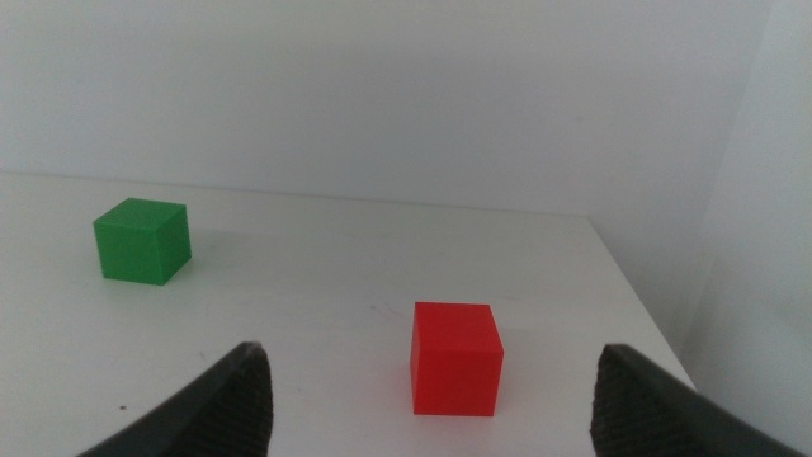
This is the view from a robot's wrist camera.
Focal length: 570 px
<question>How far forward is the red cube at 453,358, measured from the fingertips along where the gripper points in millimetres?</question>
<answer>Along the gripper's pointing direction, the red cube at 453,358 lies ahead of the fingertips by 194 millimetres.</answer>
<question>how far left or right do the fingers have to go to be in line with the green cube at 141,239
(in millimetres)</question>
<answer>Compared with the fingertips, the green cube at 141,239 sits off to the side by 218 millimetres to the left.</answer>
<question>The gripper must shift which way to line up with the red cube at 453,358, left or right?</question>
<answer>Relative to the gripper, the red cube at 453,358 is on the right.</answer>
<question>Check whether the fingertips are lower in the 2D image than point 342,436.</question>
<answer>No.</answer>
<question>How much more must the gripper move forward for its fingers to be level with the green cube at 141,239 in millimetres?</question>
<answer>Moving straight along its axis, the tool tip reaches the level of the green cube at 141,239 after 325 millimetres.</answer>
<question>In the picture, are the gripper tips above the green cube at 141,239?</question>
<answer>No.</answer>
